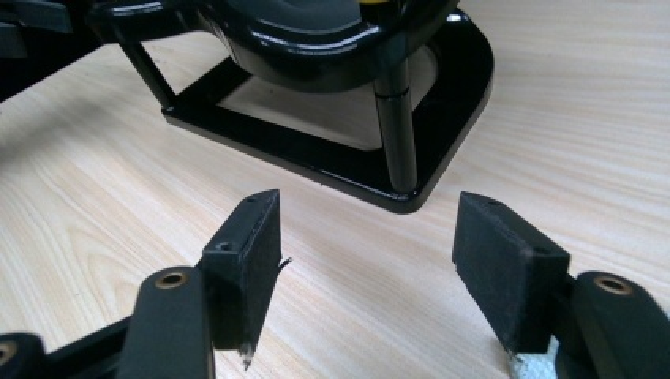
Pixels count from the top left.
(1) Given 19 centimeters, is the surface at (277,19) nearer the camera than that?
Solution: yes
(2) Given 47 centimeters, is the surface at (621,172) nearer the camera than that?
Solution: yes
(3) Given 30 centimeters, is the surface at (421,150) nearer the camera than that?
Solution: yes
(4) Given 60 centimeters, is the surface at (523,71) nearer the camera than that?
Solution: yes
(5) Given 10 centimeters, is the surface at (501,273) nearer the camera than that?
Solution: yes
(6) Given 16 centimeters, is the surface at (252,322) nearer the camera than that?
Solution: yes
